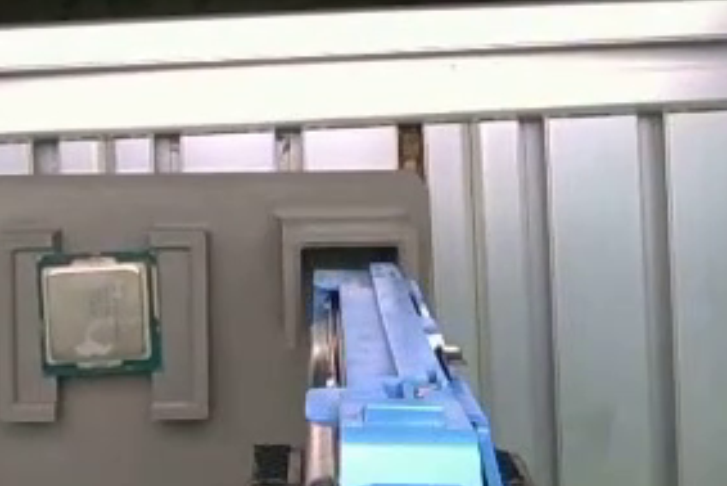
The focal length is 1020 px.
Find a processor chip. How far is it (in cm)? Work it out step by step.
Position in the image: (96, 297)
Opposite edges: (97, 256), (101, 372)
Apparent size = sqrt((101 - 97)**2 + (372 - 256)**2) = 116 px
Actual size ~ 3.6 cm
Distance from the camera = focal length * actual size / apparent size = 1020 * 3.6 / 116 = 31.7 cm
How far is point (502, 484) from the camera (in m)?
0.133
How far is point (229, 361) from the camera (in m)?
0.324
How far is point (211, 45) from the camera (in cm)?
33.3
